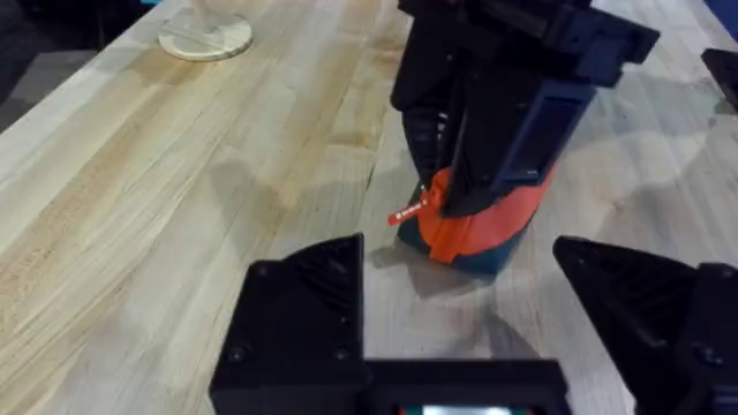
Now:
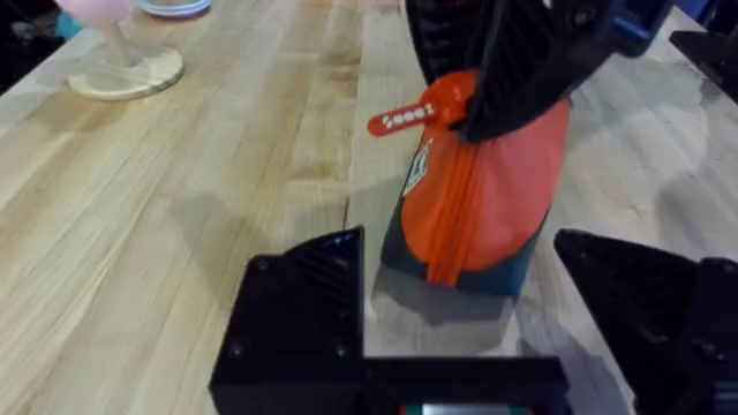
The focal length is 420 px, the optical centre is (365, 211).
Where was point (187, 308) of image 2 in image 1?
[242, 228]
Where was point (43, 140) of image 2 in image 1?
[138, 87]
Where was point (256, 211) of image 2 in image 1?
[300, 165]
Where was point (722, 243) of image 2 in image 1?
[685, 240]
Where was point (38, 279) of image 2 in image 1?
[136, 193]
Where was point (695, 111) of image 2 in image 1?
[702, 127]
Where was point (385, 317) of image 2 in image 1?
[389, 257]
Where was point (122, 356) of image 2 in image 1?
[194, 254]
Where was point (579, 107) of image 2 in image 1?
[593, 111]
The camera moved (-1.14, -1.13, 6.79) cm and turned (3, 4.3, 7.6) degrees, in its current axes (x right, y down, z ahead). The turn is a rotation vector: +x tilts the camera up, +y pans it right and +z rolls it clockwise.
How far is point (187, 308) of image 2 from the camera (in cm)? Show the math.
Match in image 1: (242, 228)
Lens distortion: small
Corrected for the turn = (242, 228) rotated by (-3, -4.3, -7.6) degrees = (211, 270)
Shift in y = 270 − 308 = -38 px
Pixels from centre = 270 − 211 = 59 px
Depth = (focal length × move down − pixels from centre × move ahead) / shift = (420 × (-1.13) − 59 × 6.79) / (-38) = (-474.6 − 400.61) / (-38) = -875.21 / (-38) = 23.0 cm
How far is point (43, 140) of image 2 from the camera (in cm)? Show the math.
Match in image 1: (138, 87)
Lens distortion: small
Corrected for the turn = (138, 87) rotated by (-3, -4.3, -7.6) degrees = (85, 139)
Shift in x = 85 − 43 = 42 px
Pixels from centre = 85 − 365 = -280 px
Depth = (focal length × move right − pixels from centre × move ahead) / shift = (420 × (-1.14) − (-280) × 6.79) / 42 = (-478.8 − (-1901.2)) / 42 = 1422.4 / 42 = 33.9 cm
